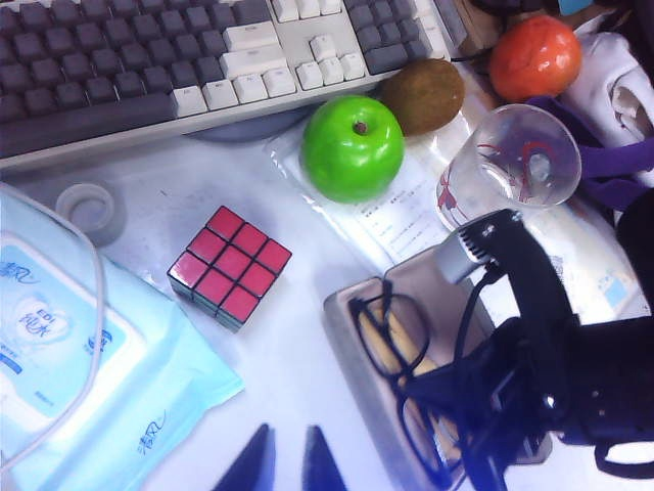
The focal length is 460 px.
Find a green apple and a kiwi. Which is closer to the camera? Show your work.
Green apple: pixel (353, 147), depth ≈ 32.9 cm
Kiwi: pixel (425, 95), depth ≈ 37.1 cm
Compare the depths: 32.9 < 37.1
Closer to the camera: green apple
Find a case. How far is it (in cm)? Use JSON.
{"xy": [341, 327], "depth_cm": 34.6}
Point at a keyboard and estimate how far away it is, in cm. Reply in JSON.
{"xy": [153, 62], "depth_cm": 33.6}
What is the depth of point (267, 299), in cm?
35.3
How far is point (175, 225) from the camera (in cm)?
35.1
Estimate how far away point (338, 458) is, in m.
0.336
